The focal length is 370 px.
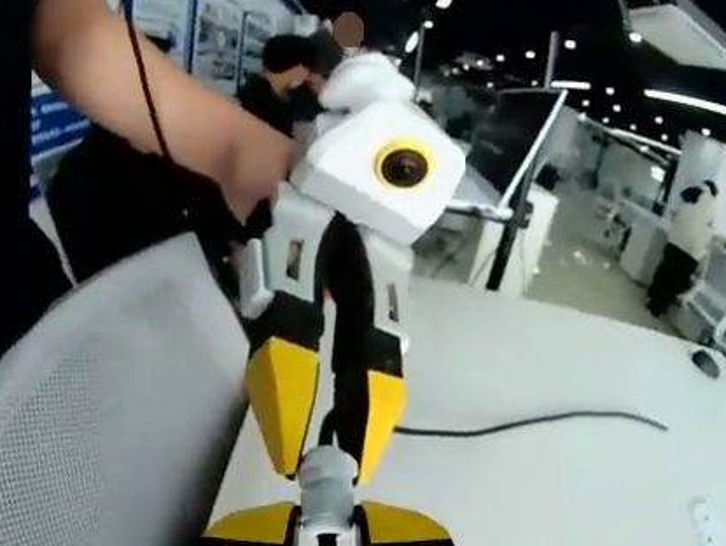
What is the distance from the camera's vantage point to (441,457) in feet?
1.051

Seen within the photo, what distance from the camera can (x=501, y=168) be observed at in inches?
24.63

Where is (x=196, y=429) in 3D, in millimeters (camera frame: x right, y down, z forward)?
(-147, 138, 285)

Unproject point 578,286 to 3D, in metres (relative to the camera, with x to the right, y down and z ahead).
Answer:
(1.802, 0.048, 2.719)

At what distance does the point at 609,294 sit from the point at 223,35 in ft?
12.262

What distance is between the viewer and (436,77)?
418.5cm

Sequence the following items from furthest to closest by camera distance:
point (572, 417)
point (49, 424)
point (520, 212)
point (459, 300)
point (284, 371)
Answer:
point (520, 212), point (459, 300), point (572, 417), point (49, 424), point (284, 371)

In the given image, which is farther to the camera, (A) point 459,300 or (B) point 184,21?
(B) point 184,21

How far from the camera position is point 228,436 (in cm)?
31.3

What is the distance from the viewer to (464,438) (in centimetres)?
34.6

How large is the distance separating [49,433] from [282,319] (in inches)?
7.38

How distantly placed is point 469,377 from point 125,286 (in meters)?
0.391

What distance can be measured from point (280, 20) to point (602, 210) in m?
4.332

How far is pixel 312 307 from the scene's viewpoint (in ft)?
0.461

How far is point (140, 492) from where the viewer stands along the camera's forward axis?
0.205 m

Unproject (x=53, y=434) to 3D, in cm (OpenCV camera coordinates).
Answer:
(-19.6, 9.8, 15.7)

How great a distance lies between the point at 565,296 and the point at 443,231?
3.568 ft

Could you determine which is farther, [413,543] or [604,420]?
[604,420]

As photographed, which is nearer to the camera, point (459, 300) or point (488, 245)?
point (459, 300)

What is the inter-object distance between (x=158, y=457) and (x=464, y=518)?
0.267 meters

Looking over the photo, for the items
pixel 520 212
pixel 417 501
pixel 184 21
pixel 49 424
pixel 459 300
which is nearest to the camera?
pixel 49 424

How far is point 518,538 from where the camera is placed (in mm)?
246

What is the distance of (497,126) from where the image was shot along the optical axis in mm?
711
